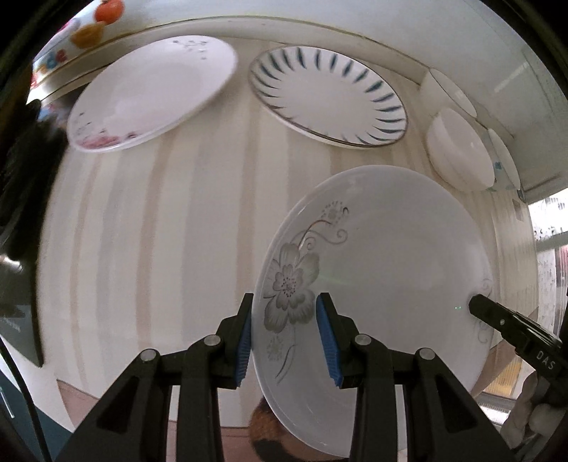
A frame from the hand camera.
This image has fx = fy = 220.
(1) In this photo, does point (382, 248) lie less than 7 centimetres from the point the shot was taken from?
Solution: no
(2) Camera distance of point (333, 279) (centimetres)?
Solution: 15 centimetres
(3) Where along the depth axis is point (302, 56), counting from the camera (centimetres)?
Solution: 25 centimetres
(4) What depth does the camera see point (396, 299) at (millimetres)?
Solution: 163 millimetres
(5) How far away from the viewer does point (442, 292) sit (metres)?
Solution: 0.16 metres
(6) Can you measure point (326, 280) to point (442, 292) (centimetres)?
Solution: 12 centimetres
